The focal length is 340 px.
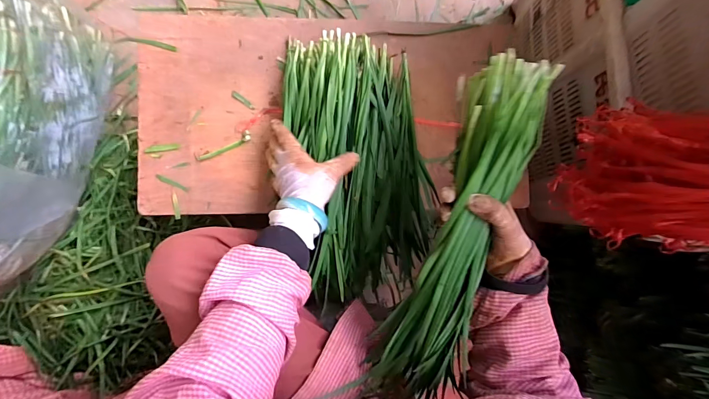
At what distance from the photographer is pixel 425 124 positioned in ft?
1.76

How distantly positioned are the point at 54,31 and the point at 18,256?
13.76 inches

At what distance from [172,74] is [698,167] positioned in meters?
0.64

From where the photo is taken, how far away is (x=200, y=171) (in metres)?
0.49

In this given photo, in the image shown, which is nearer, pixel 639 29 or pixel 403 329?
pixel 403 329

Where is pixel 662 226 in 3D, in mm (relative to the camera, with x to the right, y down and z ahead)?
(325, 29, 361)

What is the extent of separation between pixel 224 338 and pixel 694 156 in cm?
48.8

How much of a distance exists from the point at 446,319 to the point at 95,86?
0.70m

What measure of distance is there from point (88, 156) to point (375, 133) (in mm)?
530

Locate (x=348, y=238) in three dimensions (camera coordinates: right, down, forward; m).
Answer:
(-0.008, 0.056, 0.489)

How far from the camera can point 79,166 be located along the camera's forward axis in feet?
2.01

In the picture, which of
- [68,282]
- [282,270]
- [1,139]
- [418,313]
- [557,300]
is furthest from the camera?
[557,300]

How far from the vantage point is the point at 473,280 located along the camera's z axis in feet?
1.18

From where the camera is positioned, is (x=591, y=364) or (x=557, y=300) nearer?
(x=591, y=364)

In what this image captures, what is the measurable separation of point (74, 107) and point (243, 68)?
0.30 m

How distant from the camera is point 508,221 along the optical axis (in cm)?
33.9

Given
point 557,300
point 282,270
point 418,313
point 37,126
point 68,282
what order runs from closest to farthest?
point 282,270, point 418,313, point 37,126, point 68,282, point 557,300

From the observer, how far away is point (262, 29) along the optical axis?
0.52 m

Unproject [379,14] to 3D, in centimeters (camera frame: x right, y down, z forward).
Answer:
(6.0, -44.4, 83.6)

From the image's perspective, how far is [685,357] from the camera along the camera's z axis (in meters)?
0.51

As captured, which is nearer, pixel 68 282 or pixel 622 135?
pixel 622 135

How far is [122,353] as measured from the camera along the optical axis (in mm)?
654

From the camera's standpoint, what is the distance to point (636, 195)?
0.36 metres
